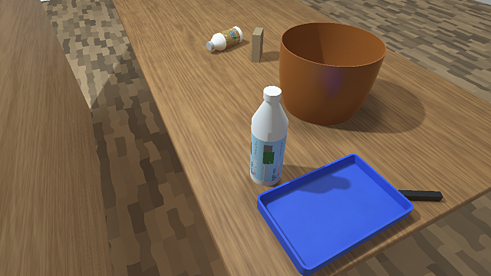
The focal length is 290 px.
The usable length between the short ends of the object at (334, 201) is 250 millimetres.
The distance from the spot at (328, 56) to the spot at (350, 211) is 493 millimetres.
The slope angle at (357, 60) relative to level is 85°.
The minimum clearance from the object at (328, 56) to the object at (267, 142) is 158 millimetres.
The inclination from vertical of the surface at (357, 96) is 6°.
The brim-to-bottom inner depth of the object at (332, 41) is 180 millimetres.
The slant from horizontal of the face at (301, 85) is 87°.
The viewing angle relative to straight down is 47°.
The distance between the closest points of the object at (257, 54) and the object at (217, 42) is 85 millimetres.
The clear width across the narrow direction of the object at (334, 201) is 155 millimetres.
